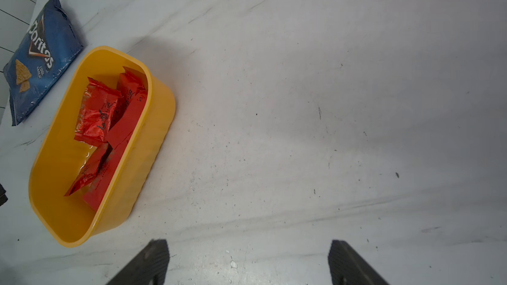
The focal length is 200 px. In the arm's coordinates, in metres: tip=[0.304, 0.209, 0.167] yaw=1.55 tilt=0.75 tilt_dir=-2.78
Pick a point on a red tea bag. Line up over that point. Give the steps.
Red tea bag: pixel (102, 100)
Where the gripper would land: (294, 213)
Gap right in the picture ~ -0.265 m
Gap up in the picture ~ 0.140 m
Picture right, in the arm's axes = (cos(yaw), sin(yaw)) = (cos(1.55), sin(1.55)) = (0.021, 1.000)
Picture up, in the arm's axes = (-sin(yaw), cos(yaw)) = (-1.000, 0.021)
Move = gap right * picture right + gap up * picture up = -0.265 * (0.021, 1.000) + 0.140 * (-1.000, 0.021) = (-0.146, -0.262) m
New position = tip + move = (0.304, 0.209) + (-0.146, -0.262) = (0.158, -0.053) m
Distance to move = sqrt((-0.146)**2 + (-0.262)**2) = 0.300 m
Already lined up (within 0.02 m)? 0.300 >= 0.02, so no
